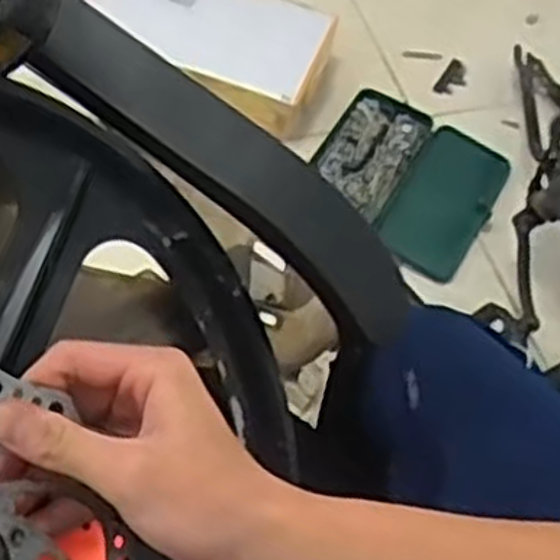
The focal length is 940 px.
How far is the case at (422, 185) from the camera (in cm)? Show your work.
Edge pixels: (329, 132), (483, 227)
Actual span ≈ 25.5 cm
Span in pixels = √((483 − 329)² + (227 − 132)²) = 181 px
Depth = focal length × actual span ÷ span in pixels = 940 × 25.5 ÷ 181 = 132.4 cm
